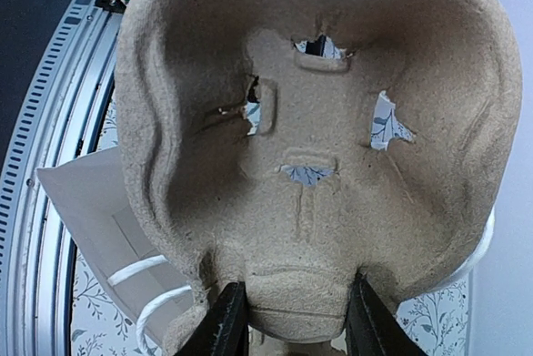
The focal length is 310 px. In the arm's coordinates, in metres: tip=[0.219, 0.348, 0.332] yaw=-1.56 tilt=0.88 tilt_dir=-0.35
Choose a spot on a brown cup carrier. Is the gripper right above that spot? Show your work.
Brown cup carrier: pixel (219, 16)
Spot straight below the gripper: (296, 293)
Gap right in the image ~ -0.035 m
Gap up in the image ~ 0.072 m
Image right, in the arm's axes = (cos(yaw), sin(yaw)) = (cos(-1.56), sin(-1.56)) = (0.011, -1.000)
Image up, in the arm's axes = (-sin(yaw), cos(yaw)) = (1.000, 0.011)
Move = gap right * image right + gap up * image up = -0.035 * (0.011, -1.000) + 0.072 * (1.000, 0.011) = (0.072, 0.036) m
New position = tip + move = (0.219, 0.348) + (0.072, 0.036) = (0.291, 0.384) m
Distance to move = sqrt(0.072**2 + 0.036**2) = 0.080 m
Lined up (within 0.02 m)? 0.080 >= 0.02, so no
